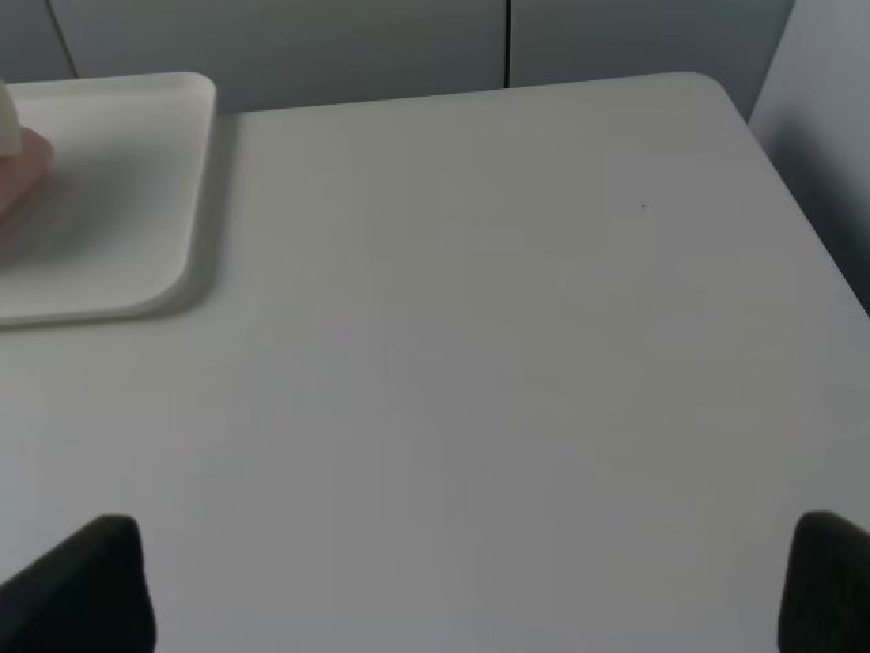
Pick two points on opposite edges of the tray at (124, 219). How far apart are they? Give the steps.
Actual span ≈ 12.5 cm
Edge pixels: (26, 199), (200, 199)
Span in the image = 200 - 26 = 174 px
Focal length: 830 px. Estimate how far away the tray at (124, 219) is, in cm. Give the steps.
Depth = focal length × actual span / span in the image = 830 × 12.5 / 174 = 59.6 cm
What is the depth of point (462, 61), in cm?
72.8
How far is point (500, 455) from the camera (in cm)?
43.5
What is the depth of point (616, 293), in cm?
51.2
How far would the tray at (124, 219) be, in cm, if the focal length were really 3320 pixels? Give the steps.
Depth = focal length × actual span / span in the image = 3320 × 12.5 / 174 = 238.5 cm
